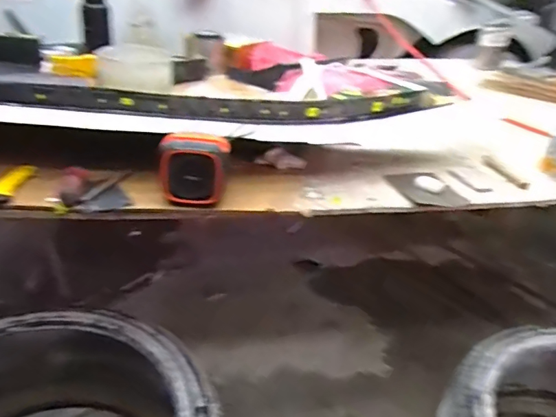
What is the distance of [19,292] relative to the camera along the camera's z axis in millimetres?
1101

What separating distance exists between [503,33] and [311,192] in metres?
1.36

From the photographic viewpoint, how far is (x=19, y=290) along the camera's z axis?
1.09 metres

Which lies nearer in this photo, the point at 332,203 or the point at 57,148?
the point at 332,203

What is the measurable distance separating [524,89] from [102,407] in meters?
1.44

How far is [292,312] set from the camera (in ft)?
4.75

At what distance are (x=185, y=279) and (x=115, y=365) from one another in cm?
54.3

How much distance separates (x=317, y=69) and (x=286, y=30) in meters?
0.38

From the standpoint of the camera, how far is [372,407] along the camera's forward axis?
1.15 metres

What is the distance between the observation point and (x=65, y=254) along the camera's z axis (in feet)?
4.57

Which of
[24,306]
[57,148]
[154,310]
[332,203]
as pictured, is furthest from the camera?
[154,310]

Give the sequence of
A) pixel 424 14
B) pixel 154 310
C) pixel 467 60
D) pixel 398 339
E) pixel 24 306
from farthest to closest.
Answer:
pixel 424 14 → pixel 467 60 → pixel 154 310 → pixel 398 339 → pixel 24 306

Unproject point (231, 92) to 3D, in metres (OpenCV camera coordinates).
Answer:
(-0.130, -0.328, 1.325)

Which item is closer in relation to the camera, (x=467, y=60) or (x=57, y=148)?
(x=57, y=148)

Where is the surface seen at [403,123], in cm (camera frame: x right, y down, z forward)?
(30.3, -20.7, 113.9)

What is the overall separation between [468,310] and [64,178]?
4.572 ft

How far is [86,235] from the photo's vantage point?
1.46 meters

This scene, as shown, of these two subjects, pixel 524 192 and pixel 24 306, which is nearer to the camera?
pixel 524 192

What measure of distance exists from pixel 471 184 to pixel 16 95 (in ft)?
2.83

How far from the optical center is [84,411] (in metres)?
1.03

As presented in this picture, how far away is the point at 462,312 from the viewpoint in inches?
64.58

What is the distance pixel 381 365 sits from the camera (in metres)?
1.23

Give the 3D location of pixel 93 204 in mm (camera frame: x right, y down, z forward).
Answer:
(-286, -7, 733)
